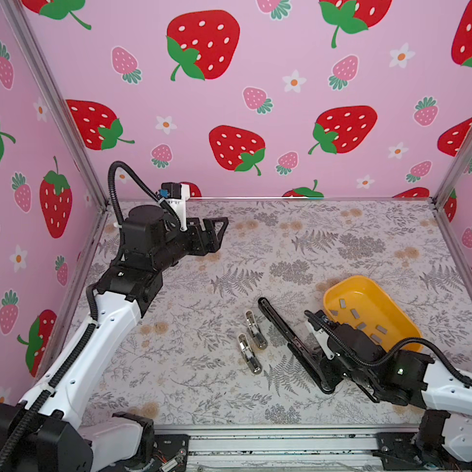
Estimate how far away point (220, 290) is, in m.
1.017
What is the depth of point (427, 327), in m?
0.938
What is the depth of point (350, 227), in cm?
116.3
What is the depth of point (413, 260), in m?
1.085
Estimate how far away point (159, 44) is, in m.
0.884
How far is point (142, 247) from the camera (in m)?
0.569
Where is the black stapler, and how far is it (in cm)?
(296, 346), 88.2 cm
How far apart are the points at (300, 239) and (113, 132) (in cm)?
65.8
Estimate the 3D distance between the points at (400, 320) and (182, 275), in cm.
60.8
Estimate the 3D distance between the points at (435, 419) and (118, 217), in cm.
68.1
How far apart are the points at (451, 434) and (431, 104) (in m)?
0.834
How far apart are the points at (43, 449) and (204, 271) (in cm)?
68.6
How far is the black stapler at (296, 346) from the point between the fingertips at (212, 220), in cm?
38.3
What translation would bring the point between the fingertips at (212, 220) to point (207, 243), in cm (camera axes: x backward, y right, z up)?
8.0, 0.0, -4.6
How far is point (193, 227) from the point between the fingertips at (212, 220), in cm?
11.2
